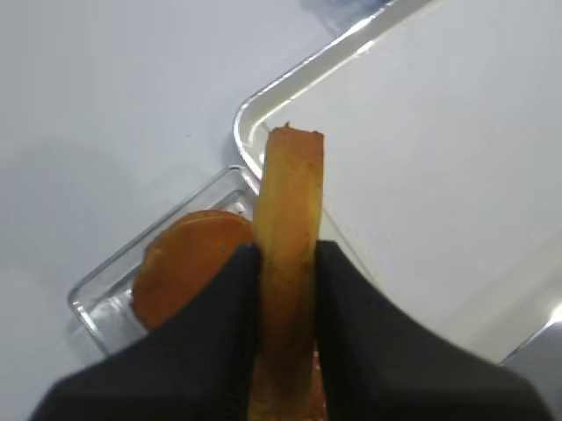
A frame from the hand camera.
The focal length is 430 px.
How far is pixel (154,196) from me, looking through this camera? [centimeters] 32.8 cm
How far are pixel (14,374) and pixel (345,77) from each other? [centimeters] 32.8 cm
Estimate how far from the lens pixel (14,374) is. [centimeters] 30.7 cm
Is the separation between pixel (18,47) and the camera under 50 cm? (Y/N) Y
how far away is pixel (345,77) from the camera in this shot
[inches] 13.5 in
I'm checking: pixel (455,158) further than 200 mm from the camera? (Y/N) Y
